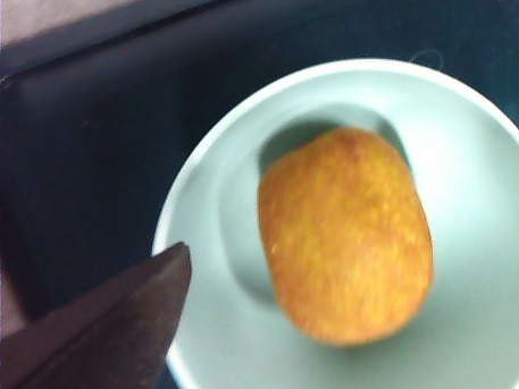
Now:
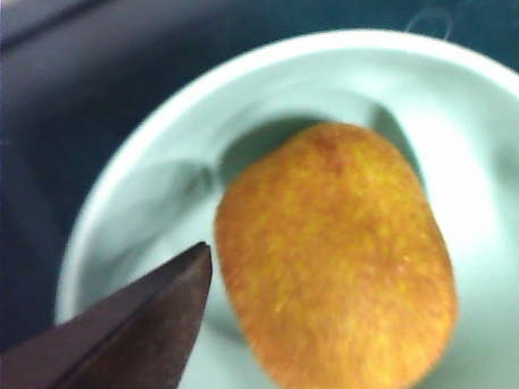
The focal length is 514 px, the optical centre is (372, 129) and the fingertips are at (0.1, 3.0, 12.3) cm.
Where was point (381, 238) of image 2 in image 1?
[383, 211]
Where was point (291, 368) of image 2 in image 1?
[308, 304]
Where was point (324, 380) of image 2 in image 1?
[332, 316]
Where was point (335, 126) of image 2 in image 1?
[353, 129]
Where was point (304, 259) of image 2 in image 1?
[326, 222]
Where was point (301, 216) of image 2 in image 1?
[325, 190]
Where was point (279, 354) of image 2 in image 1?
[300, 292]
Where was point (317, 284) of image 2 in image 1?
[334, 240]
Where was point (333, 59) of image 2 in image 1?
[353, 79]
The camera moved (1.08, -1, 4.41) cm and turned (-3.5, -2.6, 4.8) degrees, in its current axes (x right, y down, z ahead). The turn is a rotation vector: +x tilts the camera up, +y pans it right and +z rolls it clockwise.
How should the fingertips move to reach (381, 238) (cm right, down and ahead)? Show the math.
Same point in image 1: (383, 211)
Lens distortion: small
Corrected for the turn = (383, 211) rotated by (3.5, 2.6, -4.8) degrees = (412, 177)
Disparity in y = 177 − 238 = -61 px
Pixels from centre = 177 − 129 = 48 px
Depth = (focal length × move down − pixels from centre × move ahead) / disparity = (514 × (-1) − 48 × 4.41) / (-61) = (-514 − 211.68) / (-61) = -725.68 / (-61) = 11.9 cm
Right of the camera = (x − centre x) × depth / focal length = (381 − 372) × 11.9 / 514 = 0.2 cm
Down from the camera = (y − centre y) × depth / focal length = (238 − 129) × 11.9 / 514 = 2.5 cm
Offset = (right, down, depth) − fingertips = (0.2, 2.5, 11.9) − (0.1, 3.0, 12.3) = (0.1, -0.5, -0.4) cm
Would the fingertips close on that exact spot? yes
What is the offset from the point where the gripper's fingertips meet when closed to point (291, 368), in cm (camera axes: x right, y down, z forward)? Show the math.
Same point in image 1: (308, 304)
Lens distortion: small
Corrected for the turn = (308, 304) rotated by (3.5, 2.6, -4.8) degrees = (346, 273)
Disparity in y = 273 − 368 = -95 px
Pixels from centre = 273 − 129 = 144 px
Depth = (focal length × move down − pixels from centre × move ahead) / disparity = (514 × (-1) − 144 × 4.41) / (-95) = (-514 − 635.04) / (-95) = -1149.04 / (-95) = 12.1 cm
Right of the camera = (x − centre x) × depth / focal length = (291 − 372) × 12.1 / 514 = -1.9 cm
Down from the camera = (y − centre y) × depth / focal length = (368 − 129) × 12.1 / 514 = 5.6 cm
Offset = (right, down, depth) − fingertips = (-1.9, 5.6, 12.1) − (0.1, 3.0, 12.3) = (-2.0, 2.6, -0.2) cm
Would the fingertips close on that exact spot? no
